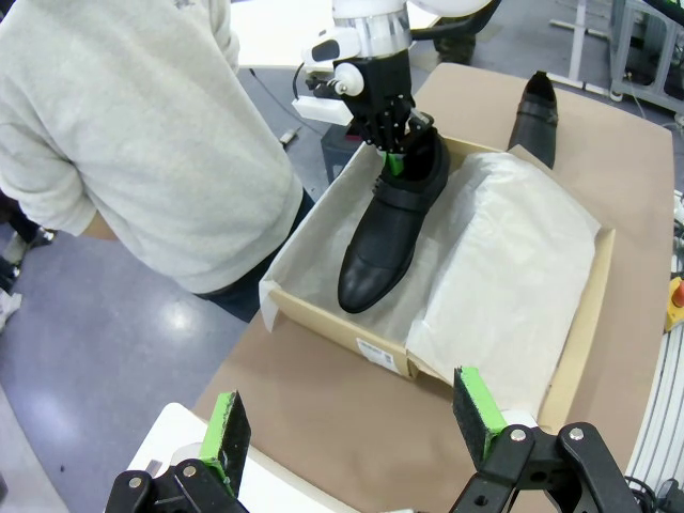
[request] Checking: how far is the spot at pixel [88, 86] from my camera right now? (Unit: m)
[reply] 0.368 meters
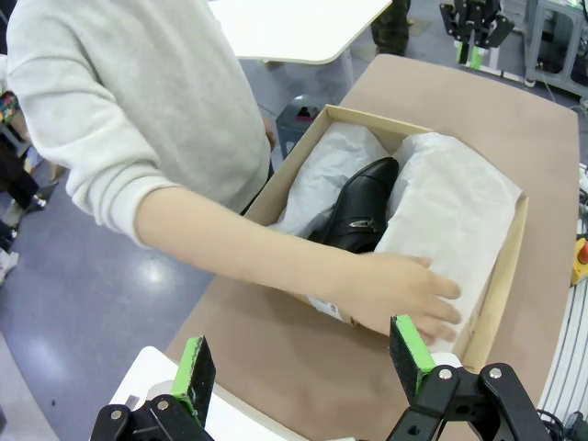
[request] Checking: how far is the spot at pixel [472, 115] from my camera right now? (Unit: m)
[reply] 0.672 meters
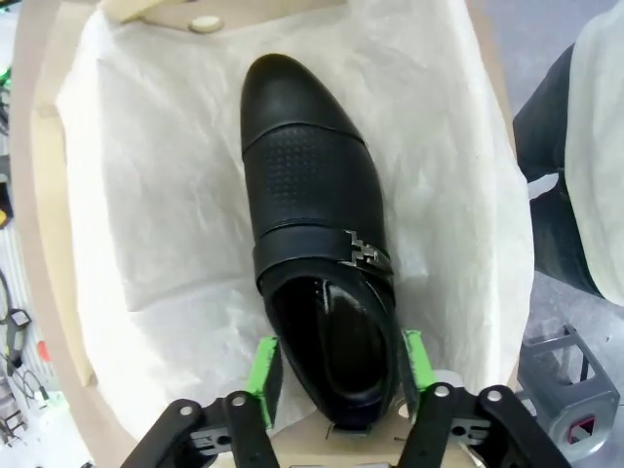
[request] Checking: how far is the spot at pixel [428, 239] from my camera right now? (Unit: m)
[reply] 0.232 meters
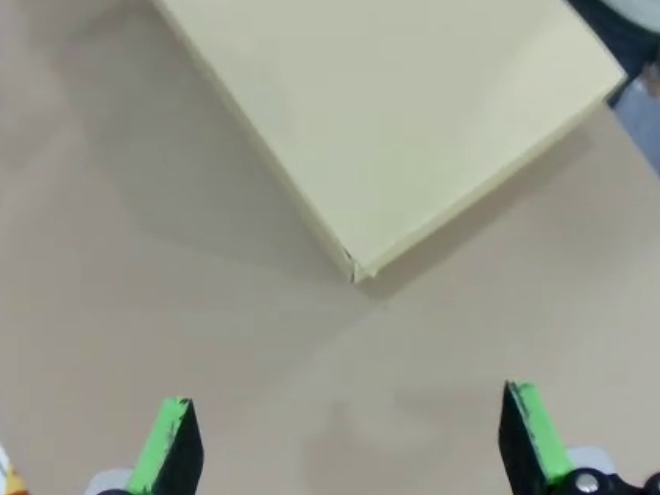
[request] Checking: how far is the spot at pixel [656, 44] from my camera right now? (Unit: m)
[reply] 0.575 meters
